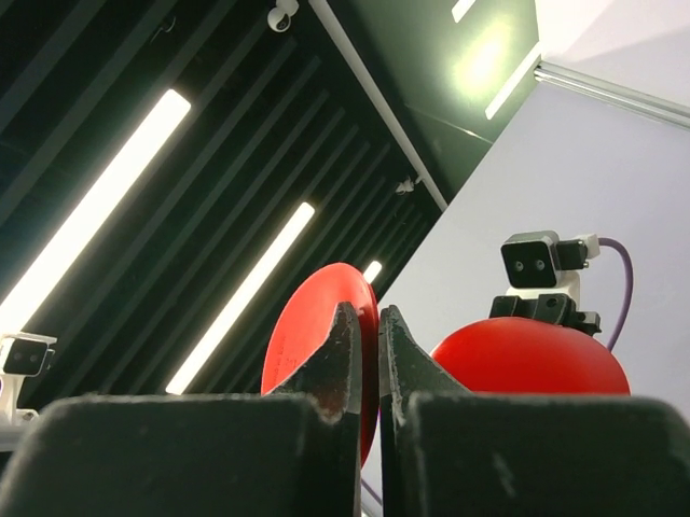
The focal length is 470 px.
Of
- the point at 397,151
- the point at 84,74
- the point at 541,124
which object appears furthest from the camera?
the point at 397,151

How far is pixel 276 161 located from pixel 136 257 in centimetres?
70.0

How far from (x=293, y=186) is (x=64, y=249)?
98.4cm

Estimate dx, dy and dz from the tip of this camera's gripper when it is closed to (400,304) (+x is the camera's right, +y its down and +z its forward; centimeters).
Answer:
(11.6, 8.5, 88.4)

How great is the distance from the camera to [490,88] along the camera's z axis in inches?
90.02

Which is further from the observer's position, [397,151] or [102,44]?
[397,151]

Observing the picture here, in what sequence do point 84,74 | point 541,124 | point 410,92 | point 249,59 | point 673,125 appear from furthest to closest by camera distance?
point 410,92 > point 249,59 > point 84,74 > point 541,124 > point 673,125

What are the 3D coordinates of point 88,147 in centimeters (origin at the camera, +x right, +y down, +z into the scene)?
(-86.2, -37.8, 163.9)

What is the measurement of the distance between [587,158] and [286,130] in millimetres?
1399

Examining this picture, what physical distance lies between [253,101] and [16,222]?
921mm

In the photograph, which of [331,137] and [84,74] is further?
[331,137]

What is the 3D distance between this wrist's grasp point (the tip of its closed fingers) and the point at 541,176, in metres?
0.944

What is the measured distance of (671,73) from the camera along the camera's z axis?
81.3 centimetres

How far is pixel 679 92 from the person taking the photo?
837 mm

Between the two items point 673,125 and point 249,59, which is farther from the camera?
point 249,59

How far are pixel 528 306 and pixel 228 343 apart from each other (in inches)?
90.16

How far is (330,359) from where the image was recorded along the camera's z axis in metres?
0.097

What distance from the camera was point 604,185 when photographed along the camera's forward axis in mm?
908

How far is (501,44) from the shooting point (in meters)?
2.153

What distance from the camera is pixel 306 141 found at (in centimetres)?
217.2

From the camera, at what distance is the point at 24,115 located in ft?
4.929

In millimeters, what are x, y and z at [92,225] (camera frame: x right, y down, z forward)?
(-866, -113, 1667)

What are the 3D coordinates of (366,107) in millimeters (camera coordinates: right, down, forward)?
(102, -698, 2147)

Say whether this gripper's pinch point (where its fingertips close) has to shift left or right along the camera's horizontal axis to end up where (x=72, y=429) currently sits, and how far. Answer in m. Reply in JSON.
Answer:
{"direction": "left", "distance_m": 0.029}

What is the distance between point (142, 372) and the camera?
2189mm

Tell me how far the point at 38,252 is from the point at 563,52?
1.663 metres

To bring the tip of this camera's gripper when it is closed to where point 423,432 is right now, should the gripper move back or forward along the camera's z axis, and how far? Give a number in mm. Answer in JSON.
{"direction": "back", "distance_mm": 116}
